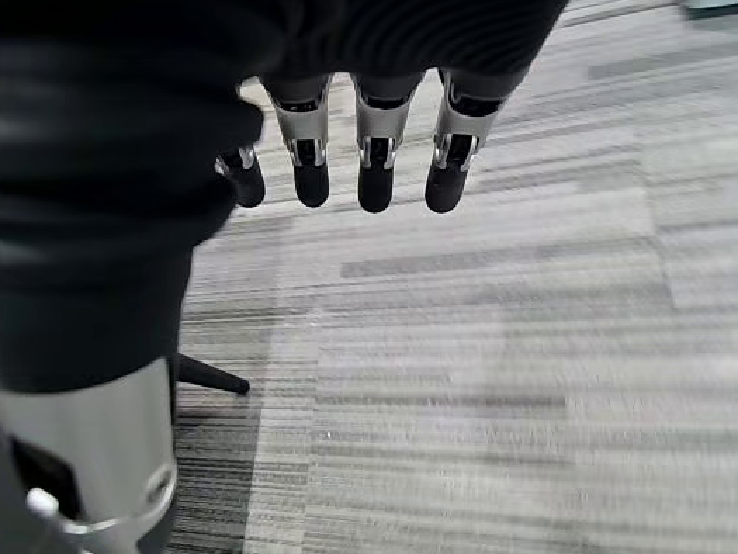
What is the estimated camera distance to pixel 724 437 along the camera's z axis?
478 millimetres

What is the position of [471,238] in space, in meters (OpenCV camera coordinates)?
(0.149, -0.055, 0.658)

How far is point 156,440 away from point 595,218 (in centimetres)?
65.2

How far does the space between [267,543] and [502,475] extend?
1.021ft

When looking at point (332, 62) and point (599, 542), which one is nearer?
point (332, 62)

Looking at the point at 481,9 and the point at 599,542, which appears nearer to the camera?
the point at 481,9

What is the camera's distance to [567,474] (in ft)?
1.638

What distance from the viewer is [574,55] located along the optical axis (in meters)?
0.747

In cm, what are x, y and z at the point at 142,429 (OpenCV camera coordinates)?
(-3.7, 2.5, 6.9)

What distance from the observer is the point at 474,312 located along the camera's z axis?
60.9 centimetres

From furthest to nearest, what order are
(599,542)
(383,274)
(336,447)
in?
1. (383,274)
2. (336,447)
3. (599,542)

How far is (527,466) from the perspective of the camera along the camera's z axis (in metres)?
0.512

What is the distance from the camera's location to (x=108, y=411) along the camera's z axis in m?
0.063

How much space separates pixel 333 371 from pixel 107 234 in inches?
23.33

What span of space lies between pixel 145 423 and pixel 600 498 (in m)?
0.548

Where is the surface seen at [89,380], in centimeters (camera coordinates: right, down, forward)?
(-3.9, 1.5, 5.9)

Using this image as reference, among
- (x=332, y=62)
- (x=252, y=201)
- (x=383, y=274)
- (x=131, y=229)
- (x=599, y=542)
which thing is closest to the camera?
(x=131, y=229)

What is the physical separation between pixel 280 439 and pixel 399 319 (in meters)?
0.241

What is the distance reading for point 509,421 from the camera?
1.764 ft

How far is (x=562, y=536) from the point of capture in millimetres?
475

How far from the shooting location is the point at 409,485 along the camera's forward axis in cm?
53.4

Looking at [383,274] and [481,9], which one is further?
[383,274]

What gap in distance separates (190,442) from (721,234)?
0.764 metres
